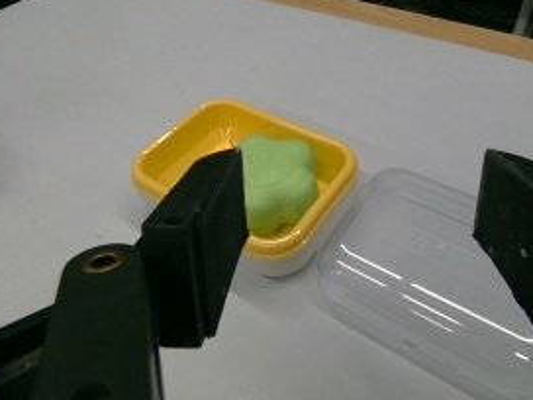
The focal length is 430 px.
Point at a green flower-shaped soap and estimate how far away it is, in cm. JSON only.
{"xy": [281, 181], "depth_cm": 23.9}
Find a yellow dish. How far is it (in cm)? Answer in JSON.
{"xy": [214, 128], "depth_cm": 31.4}
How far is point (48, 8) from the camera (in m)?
0.520
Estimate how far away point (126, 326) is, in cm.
5.4
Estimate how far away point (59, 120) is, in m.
0.363
